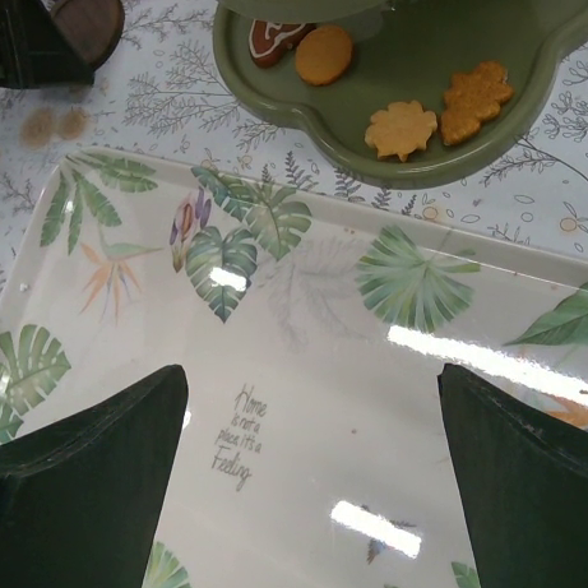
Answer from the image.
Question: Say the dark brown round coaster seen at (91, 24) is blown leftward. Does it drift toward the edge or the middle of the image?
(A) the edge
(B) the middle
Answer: (A)

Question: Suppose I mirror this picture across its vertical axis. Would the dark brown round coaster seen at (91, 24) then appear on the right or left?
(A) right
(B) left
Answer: (A)

